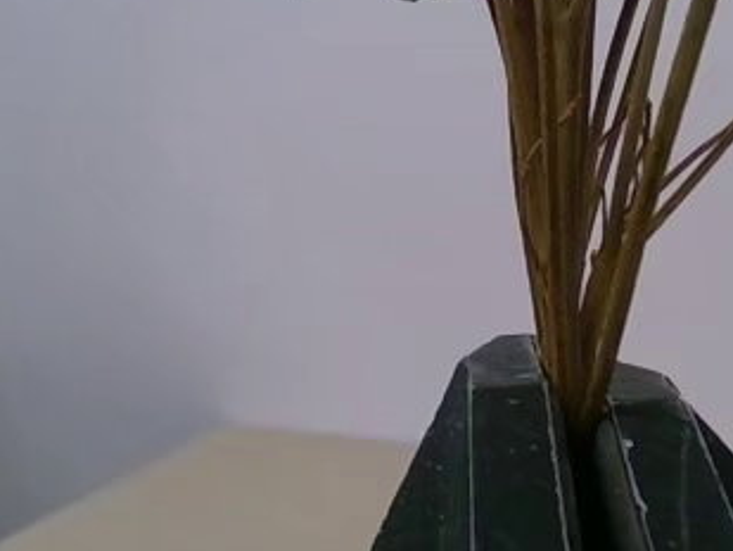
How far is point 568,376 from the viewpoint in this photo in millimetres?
78

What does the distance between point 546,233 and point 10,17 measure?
3.026 feet

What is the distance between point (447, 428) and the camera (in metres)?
0.075

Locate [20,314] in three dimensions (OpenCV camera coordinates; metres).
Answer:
(-0.353, 0.041, 1.010)

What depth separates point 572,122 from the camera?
77 millimetres

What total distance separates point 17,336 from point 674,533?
103.2cm

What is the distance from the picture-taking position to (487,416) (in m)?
0.074

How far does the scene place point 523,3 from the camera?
82 mm

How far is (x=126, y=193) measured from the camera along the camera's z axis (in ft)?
2.922

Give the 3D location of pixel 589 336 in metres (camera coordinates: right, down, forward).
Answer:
(0.019, 0.005, 0.078)

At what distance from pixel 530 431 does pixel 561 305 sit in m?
0.012

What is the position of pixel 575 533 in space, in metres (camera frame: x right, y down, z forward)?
(0.014, 0.018, 0.063)

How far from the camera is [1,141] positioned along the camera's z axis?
95.3 cm

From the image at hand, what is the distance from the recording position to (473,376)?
0.080 m

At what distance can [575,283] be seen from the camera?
0.077 m
